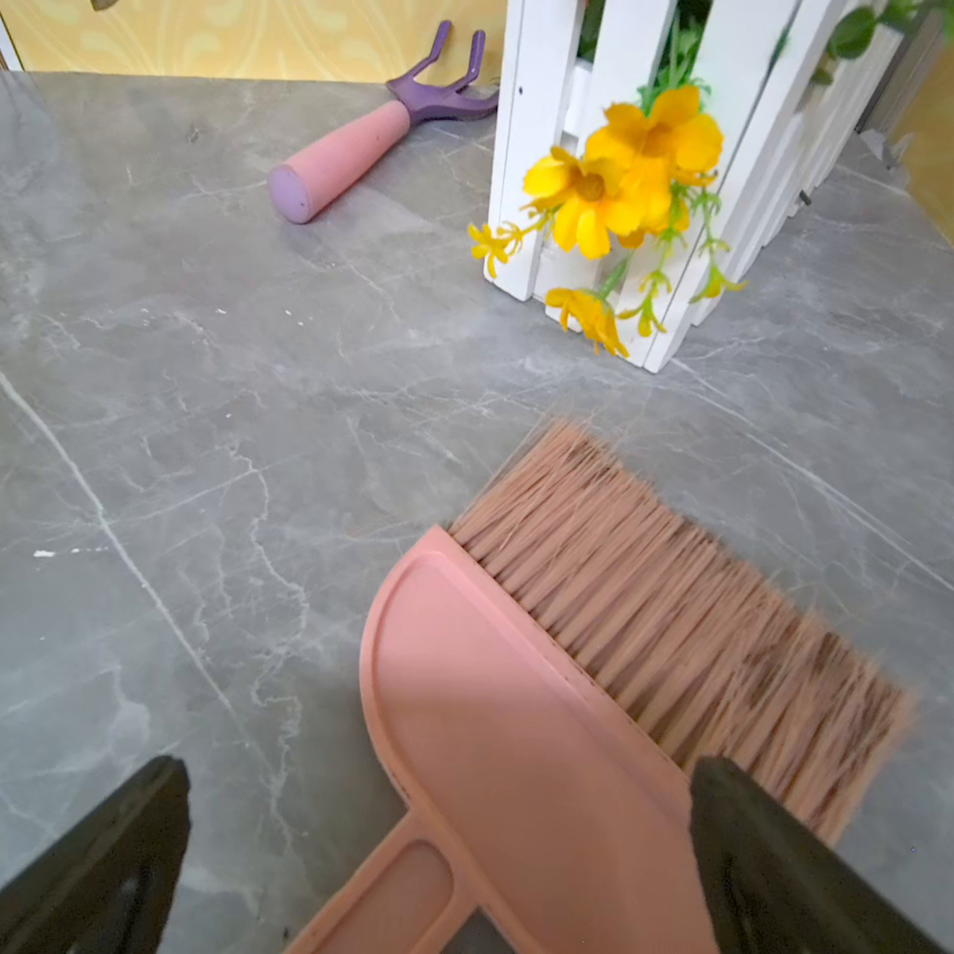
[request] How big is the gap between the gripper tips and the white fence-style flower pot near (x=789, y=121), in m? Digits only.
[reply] 0.196
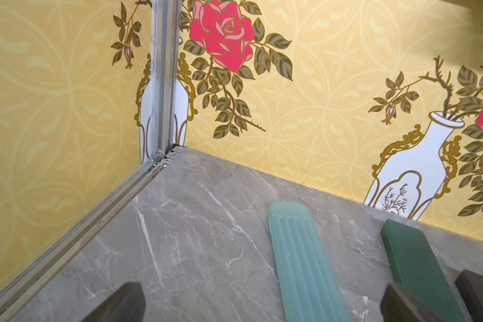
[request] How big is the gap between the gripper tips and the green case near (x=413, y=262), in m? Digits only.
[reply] 0.393
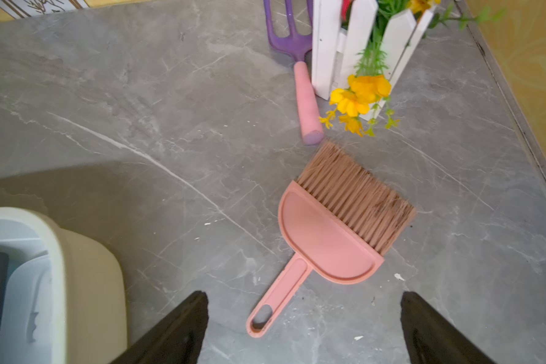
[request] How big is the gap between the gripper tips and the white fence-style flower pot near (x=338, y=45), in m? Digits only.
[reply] 0.211
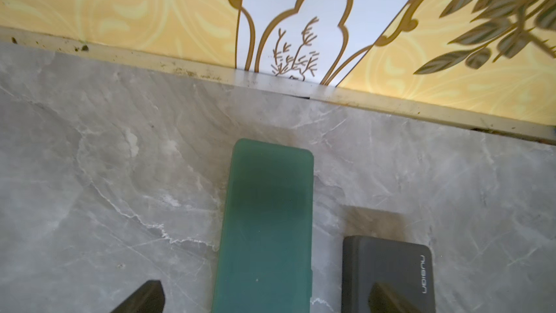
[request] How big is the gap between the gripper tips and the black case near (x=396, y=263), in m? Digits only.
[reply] 0.137
